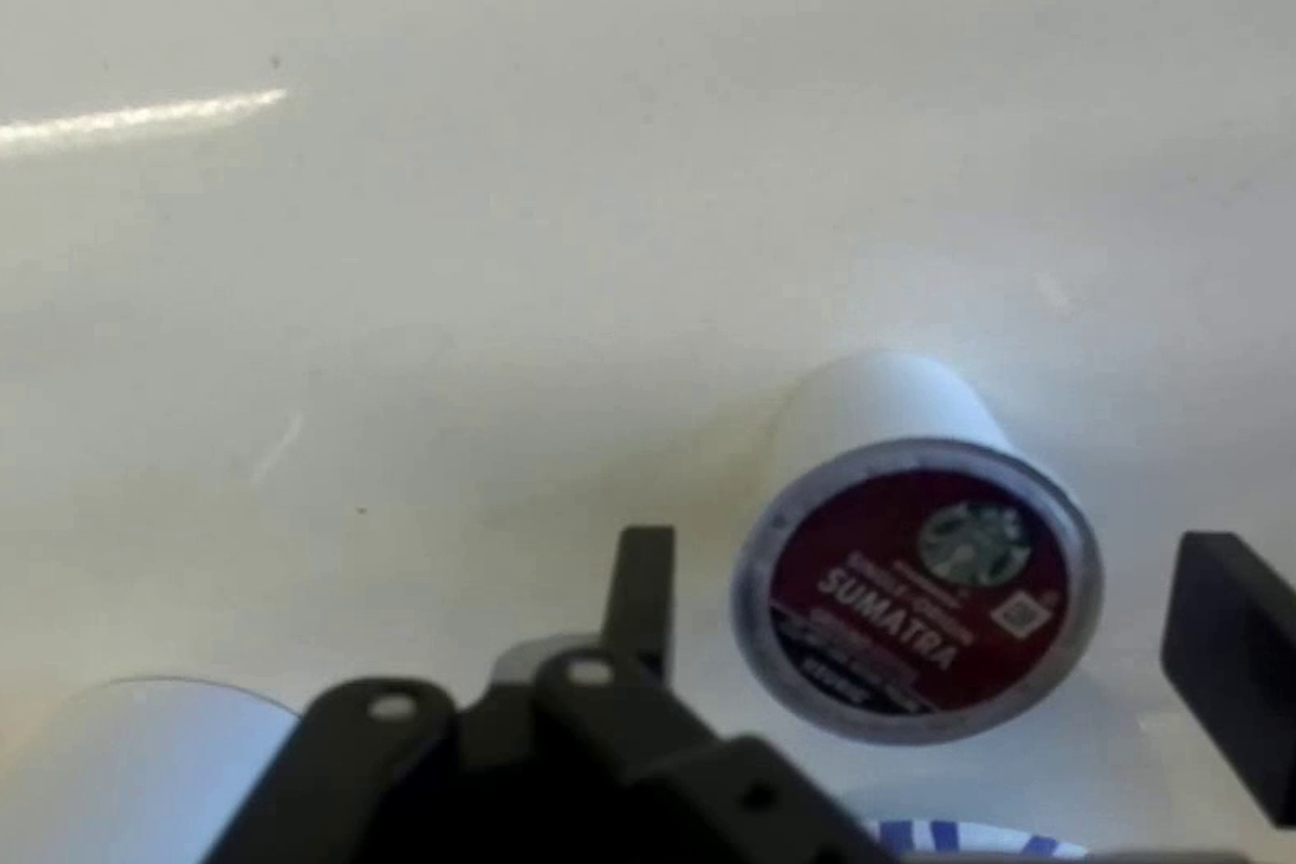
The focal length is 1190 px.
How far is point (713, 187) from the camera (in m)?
0.181
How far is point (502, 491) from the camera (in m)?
0.206
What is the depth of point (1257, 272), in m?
0.184
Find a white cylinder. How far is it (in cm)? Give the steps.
Pixel: (920, 569)
Endpoints: (766, 684), (1018, 451)
Span in pixels = sqrt((1018 - 766)^2 + (684 - 451)^2) = 343 px
Physical span ≈ 4.7 cm
Distance = focal length * physical span / span in pixels = 1190 * 4.7 / 343 = 16.3 cm
